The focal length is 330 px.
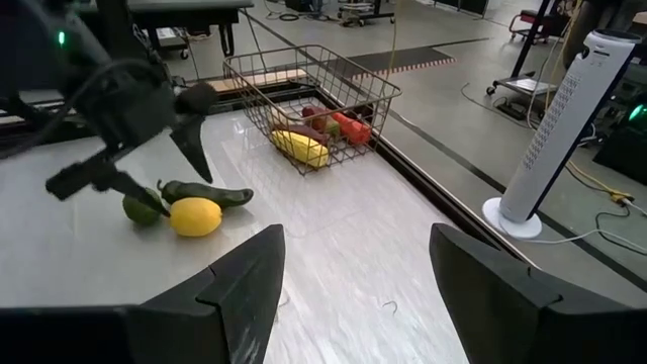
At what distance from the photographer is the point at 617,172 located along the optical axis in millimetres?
2121

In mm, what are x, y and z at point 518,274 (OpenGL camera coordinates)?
(41, -20, -70)

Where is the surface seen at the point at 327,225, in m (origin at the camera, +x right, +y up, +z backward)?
(-0.002, -0.062, -0.477)

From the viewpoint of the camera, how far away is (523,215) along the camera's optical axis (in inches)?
64.46

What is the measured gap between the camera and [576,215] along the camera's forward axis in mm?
1762

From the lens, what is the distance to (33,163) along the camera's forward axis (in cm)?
55.3

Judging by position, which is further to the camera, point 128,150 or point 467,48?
point 467,48

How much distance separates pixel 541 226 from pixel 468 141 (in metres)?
0.825

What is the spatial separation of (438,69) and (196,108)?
11.322ft

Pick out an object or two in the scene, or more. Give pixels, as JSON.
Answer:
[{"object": "green round fruit", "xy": [140, 210]}]

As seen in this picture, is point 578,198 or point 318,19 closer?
point 578,198

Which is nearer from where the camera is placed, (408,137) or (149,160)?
(149,160)

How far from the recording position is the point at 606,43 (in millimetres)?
1145

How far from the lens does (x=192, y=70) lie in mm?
2696

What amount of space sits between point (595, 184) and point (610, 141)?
38.2cm

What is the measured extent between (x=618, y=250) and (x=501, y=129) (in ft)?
3.702

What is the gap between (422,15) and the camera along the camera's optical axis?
5124 mm

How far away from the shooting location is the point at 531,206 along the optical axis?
5.228 feet
